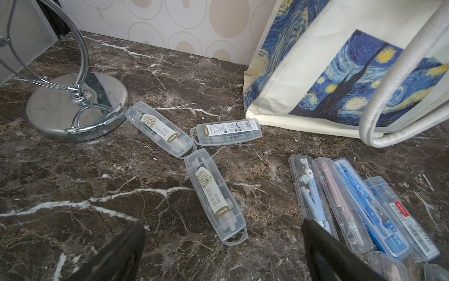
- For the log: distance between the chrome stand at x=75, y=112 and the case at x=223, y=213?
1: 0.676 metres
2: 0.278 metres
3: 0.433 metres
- 2
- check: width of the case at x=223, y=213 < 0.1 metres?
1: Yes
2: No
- 1
